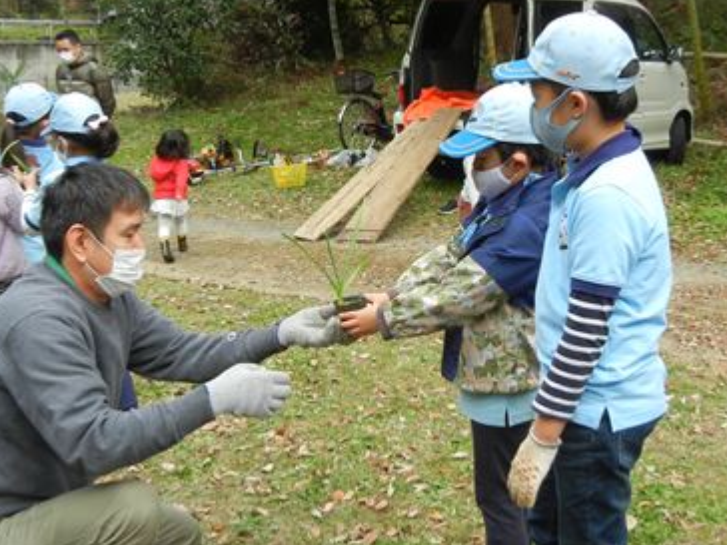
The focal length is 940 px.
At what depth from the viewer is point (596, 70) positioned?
2.22m

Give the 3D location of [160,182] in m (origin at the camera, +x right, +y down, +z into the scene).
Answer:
(-1.75, -0.78, 8.17)

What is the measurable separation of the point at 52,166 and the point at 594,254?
3297 millimetres

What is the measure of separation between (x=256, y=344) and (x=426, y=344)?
2.76 meters

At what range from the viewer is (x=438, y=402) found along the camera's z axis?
491 centimetres

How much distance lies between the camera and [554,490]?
106 inches

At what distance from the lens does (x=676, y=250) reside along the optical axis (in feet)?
25.0

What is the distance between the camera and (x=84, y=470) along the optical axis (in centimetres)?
269

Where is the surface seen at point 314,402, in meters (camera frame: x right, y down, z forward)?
(-0.25, 0.68, 4.99)

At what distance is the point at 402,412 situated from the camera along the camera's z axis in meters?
4.81

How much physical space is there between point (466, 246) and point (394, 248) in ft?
17.9

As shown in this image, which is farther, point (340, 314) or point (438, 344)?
point (438, 344)

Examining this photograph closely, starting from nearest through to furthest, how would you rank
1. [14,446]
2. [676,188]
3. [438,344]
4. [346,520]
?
[14,446], [346,520], [438,344], [676,188]

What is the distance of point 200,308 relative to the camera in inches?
268

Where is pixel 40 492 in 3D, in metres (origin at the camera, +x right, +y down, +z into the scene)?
(-0.94, 0.63, 2.83)

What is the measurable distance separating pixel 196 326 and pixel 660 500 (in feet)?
11.2

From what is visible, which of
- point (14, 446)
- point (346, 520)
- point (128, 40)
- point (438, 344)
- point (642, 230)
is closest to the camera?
point (642, 230)

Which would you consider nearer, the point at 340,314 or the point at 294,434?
the point at 340,314

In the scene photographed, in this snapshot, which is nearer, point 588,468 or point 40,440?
point 588,468

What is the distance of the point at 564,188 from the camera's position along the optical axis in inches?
92.5

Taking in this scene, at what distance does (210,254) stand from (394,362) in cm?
357

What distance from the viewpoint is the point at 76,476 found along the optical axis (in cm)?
289

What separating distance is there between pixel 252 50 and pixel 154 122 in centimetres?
294
